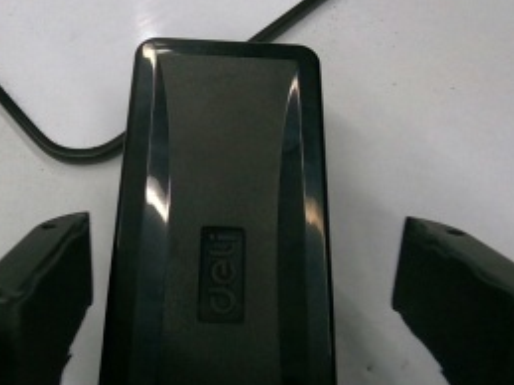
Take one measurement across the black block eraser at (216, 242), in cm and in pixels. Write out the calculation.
Actual size ≈ 4.7 cm
Opposite edges: (116, 242), (328, 242)
Size in the image = 328 − 116 = 212 px
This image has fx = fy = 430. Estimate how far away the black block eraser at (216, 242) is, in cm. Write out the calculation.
Distance = focal length × actual size / size in the image = 430 × 4.7 / 212 = 9.5 cm
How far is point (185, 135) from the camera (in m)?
0.10
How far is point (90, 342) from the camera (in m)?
0.12
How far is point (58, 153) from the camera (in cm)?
13.4
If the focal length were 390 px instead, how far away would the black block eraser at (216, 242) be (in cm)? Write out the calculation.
Distance = focal length × actual size / size in the image = 390 × 4.7 / 212 = 8.6 cm
